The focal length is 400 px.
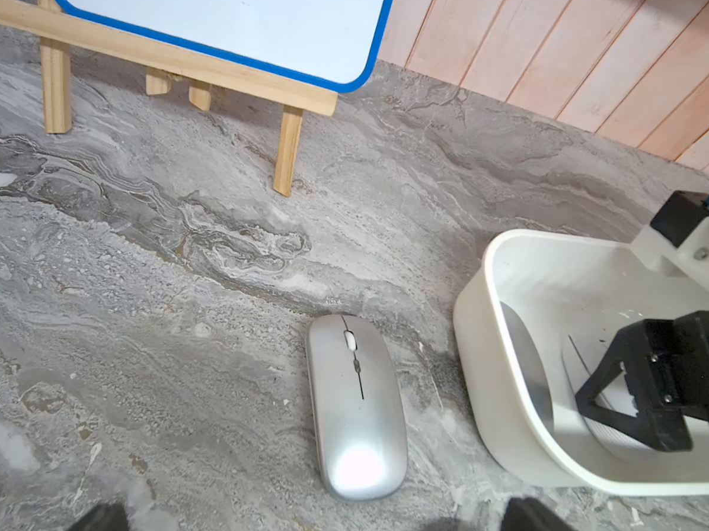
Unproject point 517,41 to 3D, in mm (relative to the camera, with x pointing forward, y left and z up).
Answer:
(502, -186, 244)

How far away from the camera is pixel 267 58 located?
27.0 cm

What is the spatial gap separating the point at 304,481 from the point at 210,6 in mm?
277

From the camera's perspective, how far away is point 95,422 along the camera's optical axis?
202 millimetres

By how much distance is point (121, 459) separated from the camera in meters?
0.197

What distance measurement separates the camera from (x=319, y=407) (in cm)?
22.8

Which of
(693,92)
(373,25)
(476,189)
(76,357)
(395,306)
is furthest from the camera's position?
(693,92)

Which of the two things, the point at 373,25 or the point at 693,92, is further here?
the point at 693,92

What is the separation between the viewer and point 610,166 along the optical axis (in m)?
0.526

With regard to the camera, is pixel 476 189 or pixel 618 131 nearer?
pixel 476 189

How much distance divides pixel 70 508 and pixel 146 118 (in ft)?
0.913

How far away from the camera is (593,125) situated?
0.573 metres

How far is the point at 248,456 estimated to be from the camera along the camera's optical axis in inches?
8.62

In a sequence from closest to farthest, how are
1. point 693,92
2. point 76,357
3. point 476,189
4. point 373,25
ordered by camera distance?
1. point 76,357
2. point 373,25
3. point 476,189
4. point 693,92

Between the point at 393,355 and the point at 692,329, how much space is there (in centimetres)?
16.3

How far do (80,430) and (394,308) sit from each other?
215 millimetres

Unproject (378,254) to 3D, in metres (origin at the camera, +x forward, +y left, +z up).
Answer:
(0.333, -0.018, 0.007)

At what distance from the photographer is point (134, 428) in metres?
0.207

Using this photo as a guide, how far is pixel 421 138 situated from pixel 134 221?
0.966 ft

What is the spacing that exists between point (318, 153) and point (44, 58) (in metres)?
0.214

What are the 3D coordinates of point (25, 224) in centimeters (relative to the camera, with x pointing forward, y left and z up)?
(24.8, 22.1, 2.6)

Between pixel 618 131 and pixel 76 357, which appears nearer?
pixel 76 357

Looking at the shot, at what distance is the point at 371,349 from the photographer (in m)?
0.258
